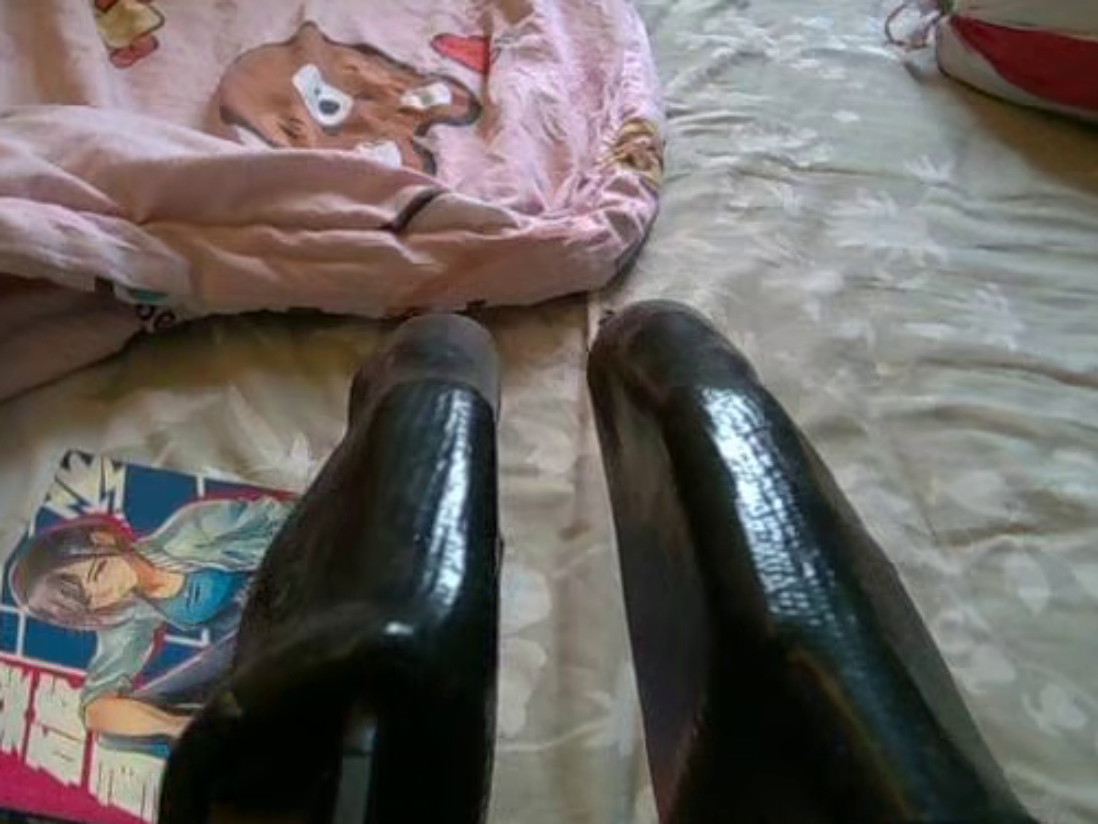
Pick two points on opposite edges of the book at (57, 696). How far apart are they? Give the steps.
Real span ≈ 14.6 cm
Edge pixels: (3, 820), (158, 468)
Apparent span = sqrt((158 - 3)^2 + (820 - 468)^2) = 385 px
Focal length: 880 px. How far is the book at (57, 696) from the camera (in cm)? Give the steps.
Distance from the camera = focal length * real span / apparent span = 880 * 14.6 / 385 = 33.4 cm
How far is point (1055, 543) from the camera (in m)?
0.440
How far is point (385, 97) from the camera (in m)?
0.669
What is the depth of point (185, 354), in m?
0.474
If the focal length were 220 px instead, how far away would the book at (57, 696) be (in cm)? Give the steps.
Distance from the camera = focal length * real span / apparent span = 220 * 14.6 / 385 = 8.3 cm
